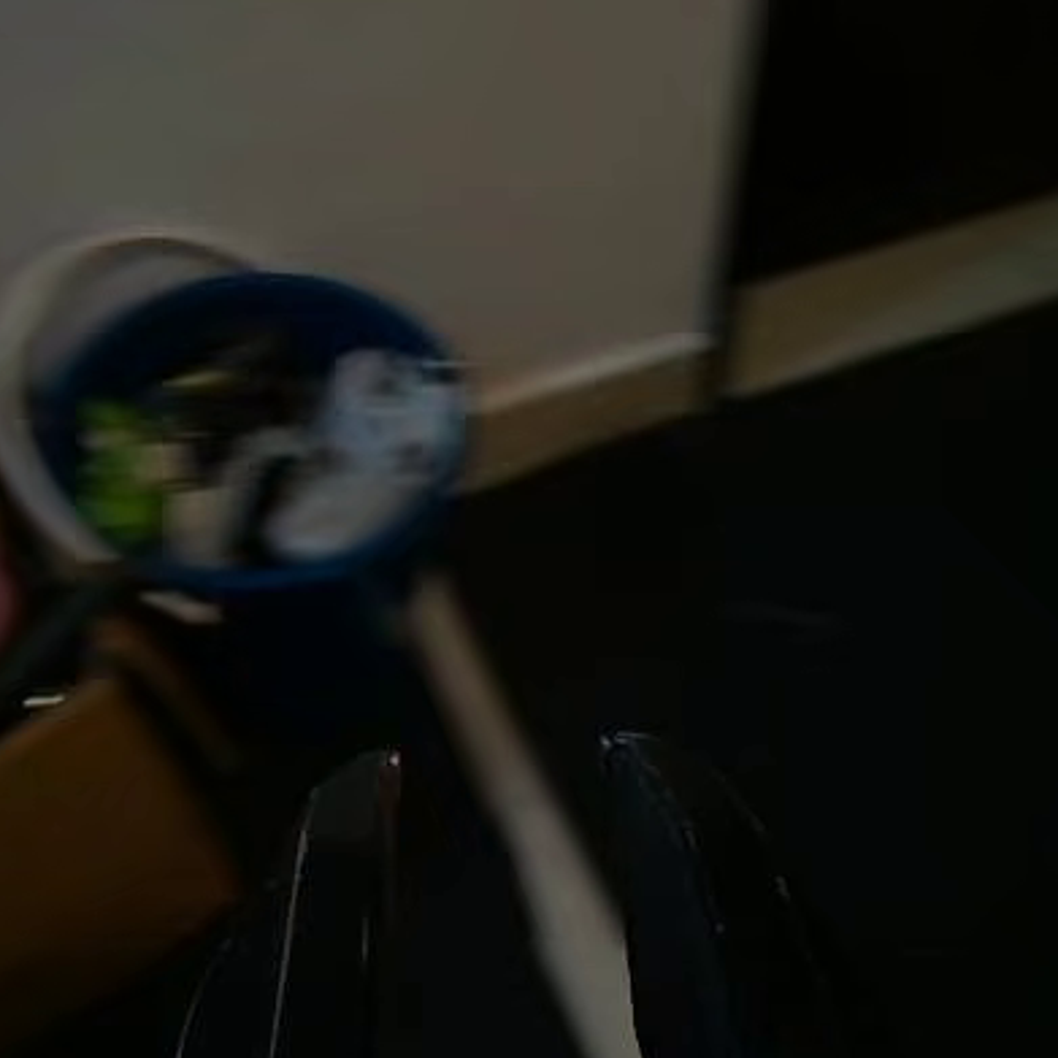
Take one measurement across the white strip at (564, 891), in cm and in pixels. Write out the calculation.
Actual size ≈ 5.7 cm
Edges: (527, 906), (595, 879)
Size in pixels = √((595 - 527)² + (906 - 879)²) = 73 px
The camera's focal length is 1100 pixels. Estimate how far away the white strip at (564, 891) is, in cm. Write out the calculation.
Distance from the camera = focal length × actual size / size in pixels = 1100 × 5.7 / 73 = 85.9 cm
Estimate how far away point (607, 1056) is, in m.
0.78
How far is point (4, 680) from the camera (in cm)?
62.7
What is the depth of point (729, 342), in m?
1.07
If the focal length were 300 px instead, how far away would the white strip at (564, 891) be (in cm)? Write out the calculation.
Distance from the camera = focal length × actual size / size in pixels = 300 × 5.7 / 73 = 23.4 cm
